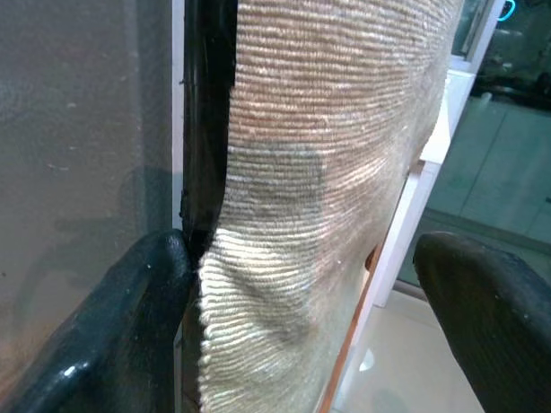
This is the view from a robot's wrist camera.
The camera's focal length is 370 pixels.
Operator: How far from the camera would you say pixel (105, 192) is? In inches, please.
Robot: roughly 4.4 inches
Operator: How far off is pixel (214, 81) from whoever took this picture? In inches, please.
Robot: roughly 2.9 inches
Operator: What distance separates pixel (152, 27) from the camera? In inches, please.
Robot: roughly 3.1 inches
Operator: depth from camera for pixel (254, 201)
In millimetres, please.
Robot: roughly 90 millimetres
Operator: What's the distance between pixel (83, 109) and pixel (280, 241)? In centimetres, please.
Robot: roughly 6.3 centimetres
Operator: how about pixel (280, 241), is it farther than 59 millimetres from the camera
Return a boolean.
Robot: true
